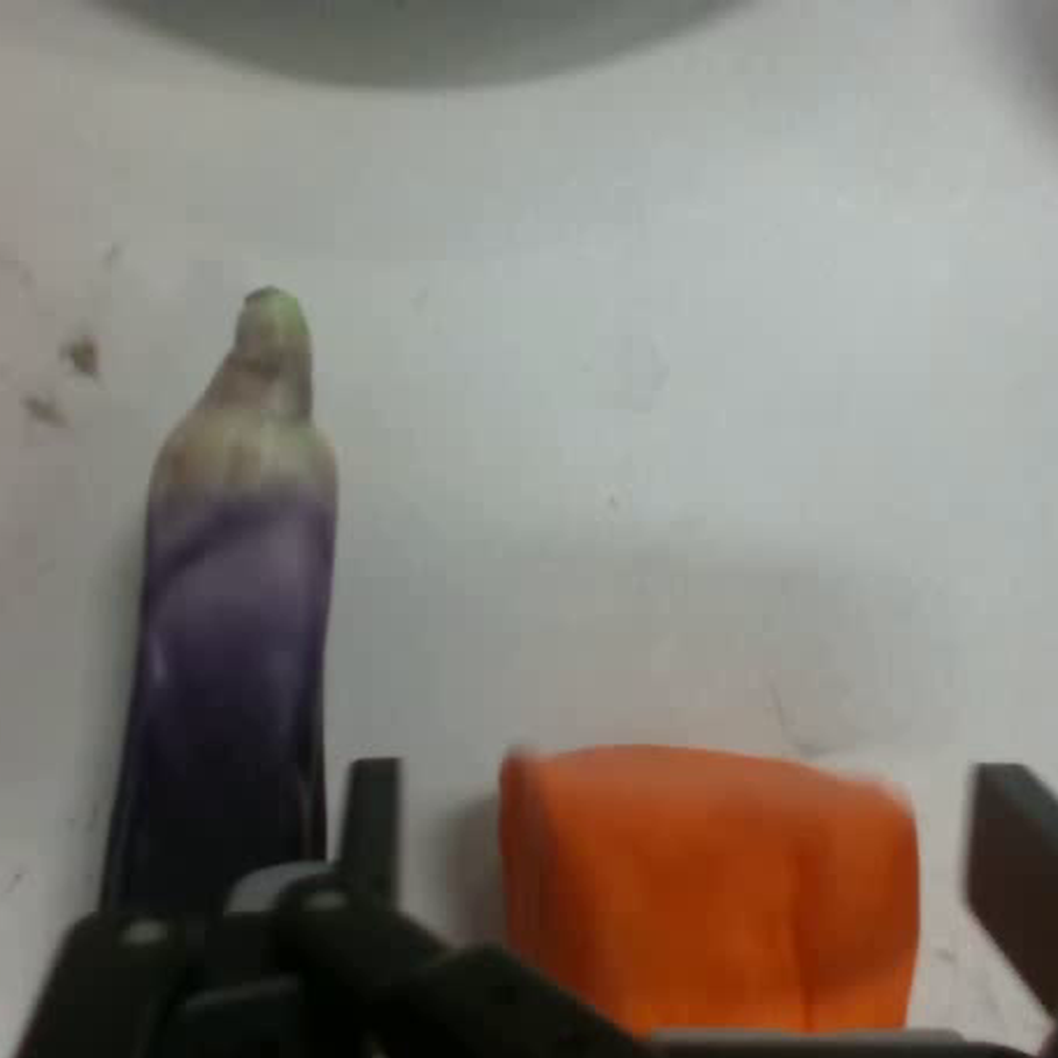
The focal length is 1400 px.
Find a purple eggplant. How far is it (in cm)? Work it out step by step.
Position in the image: (222, 796)
Edges: (142, 593), (327, 615)
Span in pixels = sqrt((327 - 142)^2 + (615 - 593)^2) = 186 px
Physical span ≈ 2.9 cm
Distance = focal length * physical span / span in pixels = 1400 * 2.9 / 186 = 21.8 cm
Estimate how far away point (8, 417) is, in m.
0.246
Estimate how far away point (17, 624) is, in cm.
24.1
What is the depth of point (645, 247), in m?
0.249
